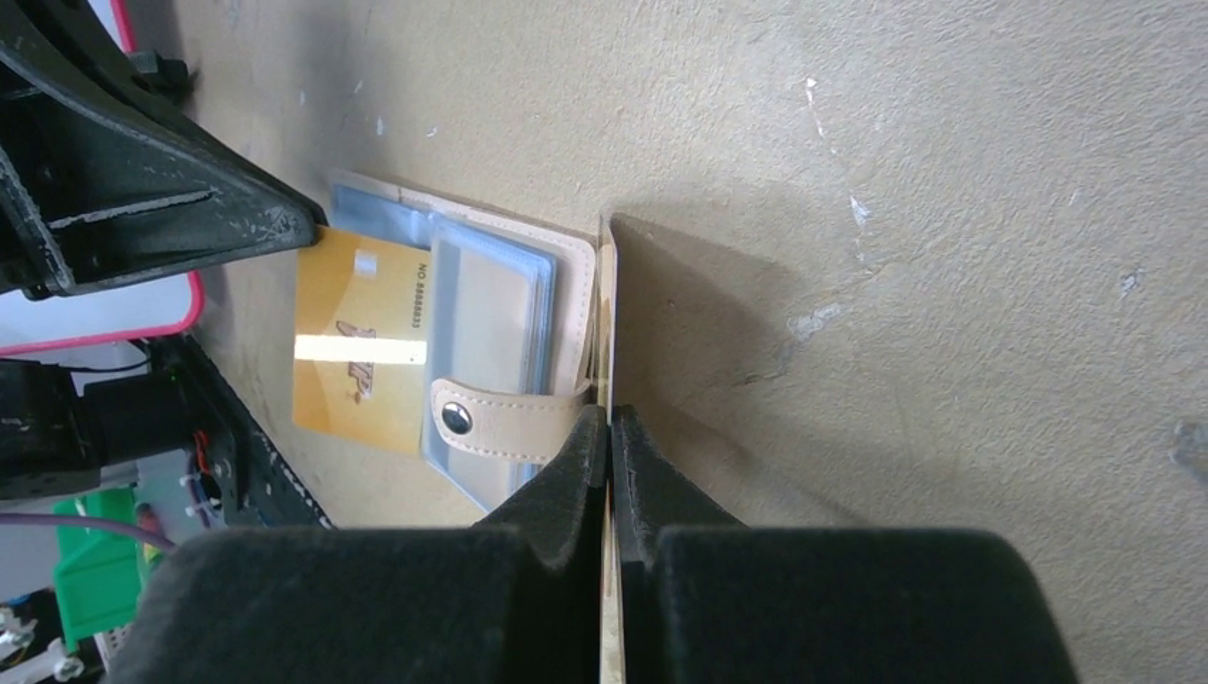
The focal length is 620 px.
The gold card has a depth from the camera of two hundred twenty-three millimetres.
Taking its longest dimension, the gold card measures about eighty millimetres.
